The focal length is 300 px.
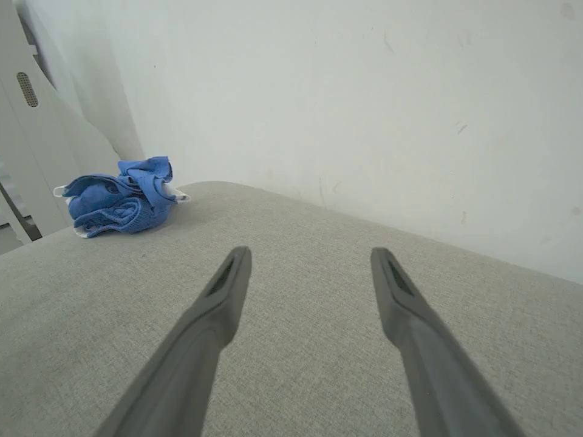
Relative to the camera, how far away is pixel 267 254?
338mm

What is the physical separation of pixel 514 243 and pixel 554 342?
0.776 feet

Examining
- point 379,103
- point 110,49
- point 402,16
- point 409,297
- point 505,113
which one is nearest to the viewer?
point 409,297

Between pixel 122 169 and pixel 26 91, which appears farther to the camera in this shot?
pixel 26 91

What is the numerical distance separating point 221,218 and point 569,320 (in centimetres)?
40.8

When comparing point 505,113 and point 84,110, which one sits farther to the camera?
point 84,110

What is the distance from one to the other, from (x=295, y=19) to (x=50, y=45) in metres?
1.367

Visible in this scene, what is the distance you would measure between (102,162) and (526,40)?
1.162 metres

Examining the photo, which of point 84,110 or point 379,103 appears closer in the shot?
point 379,103

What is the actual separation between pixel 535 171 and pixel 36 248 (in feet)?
2.213

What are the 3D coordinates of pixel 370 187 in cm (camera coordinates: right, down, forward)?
(14.2, -5.6, 53.0)

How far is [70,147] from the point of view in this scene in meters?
0.961

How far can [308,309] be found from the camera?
0.825ft

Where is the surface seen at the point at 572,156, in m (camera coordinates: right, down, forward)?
(0.331, -0.075, 0.323)

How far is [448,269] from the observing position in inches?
11.83

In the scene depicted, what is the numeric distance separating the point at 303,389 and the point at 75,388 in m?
0.166

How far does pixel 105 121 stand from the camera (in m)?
1.236

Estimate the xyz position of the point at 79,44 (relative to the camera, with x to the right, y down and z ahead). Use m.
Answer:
(-0.739, -0.609, 1.114)

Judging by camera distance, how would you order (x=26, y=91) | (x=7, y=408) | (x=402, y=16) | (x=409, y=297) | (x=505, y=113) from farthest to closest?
(x=26, y=91), (x=402, y=16), (x=505, y=113), (x=7, y=408), (x=409, y=297)

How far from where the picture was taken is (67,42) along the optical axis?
1.187 metres

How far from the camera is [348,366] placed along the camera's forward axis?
196mm

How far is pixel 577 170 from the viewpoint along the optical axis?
0.324 meters

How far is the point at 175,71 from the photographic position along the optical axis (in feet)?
2.597
